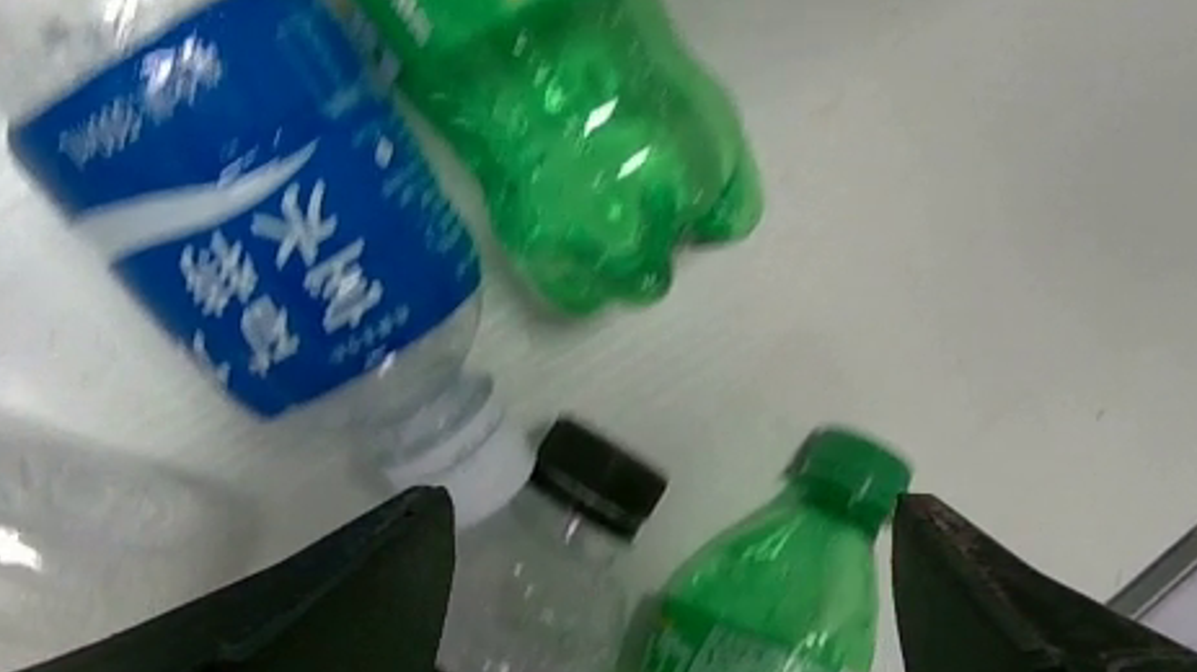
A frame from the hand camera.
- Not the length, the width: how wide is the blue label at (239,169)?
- 0.057 m.
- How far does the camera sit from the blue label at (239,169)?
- 0.175 m.
